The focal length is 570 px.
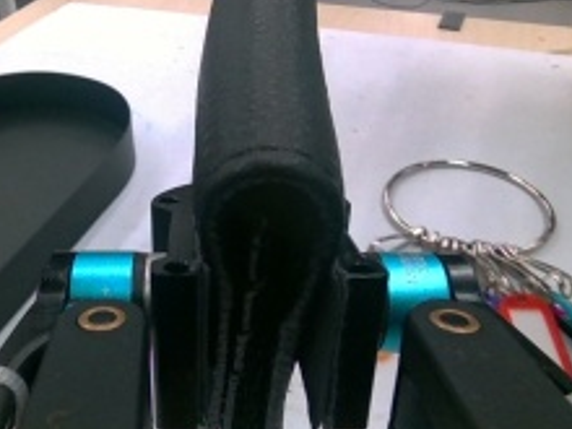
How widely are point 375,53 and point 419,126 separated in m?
0.12

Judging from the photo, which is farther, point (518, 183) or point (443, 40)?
point (443, 40)

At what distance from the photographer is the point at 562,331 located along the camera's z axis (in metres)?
0.25

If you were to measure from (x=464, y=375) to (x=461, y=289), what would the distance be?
23 millimetres

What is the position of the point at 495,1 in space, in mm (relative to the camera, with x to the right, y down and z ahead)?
(817, -847, 2414)

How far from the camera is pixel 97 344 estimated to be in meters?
0.06

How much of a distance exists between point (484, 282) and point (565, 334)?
3.7 cm

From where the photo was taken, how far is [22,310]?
25.0 centimetres

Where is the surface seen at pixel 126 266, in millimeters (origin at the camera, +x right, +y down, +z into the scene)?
(-25, 8, 86)

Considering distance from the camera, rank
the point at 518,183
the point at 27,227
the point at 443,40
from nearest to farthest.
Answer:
the point at 27,227 < the point at 518,183 < the point at 443,40

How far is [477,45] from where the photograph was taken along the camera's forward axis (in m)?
0.51

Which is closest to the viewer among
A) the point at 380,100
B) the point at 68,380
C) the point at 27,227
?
the point at 68,380

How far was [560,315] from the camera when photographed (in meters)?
0.25

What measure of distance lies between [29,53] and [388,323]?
491 mm

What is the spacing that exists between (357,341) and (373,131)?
32.6 cm

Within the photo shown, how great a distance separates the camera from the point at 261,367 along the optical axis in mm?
84

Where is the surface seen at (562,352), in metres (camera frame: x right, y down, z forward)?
(0.107, 0.055, 0.240)

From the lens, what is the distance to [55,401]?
5.4 cm

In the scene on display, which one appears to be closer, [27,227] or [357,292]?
[357,292]

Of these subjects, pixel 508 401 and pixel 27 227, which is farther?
pixel 27 227

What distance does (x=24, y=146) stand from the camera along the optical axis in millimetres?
359

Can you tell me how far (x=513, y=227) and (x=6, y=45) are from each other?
44.1cm

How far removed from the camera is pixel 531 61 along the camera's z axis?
0.48 m
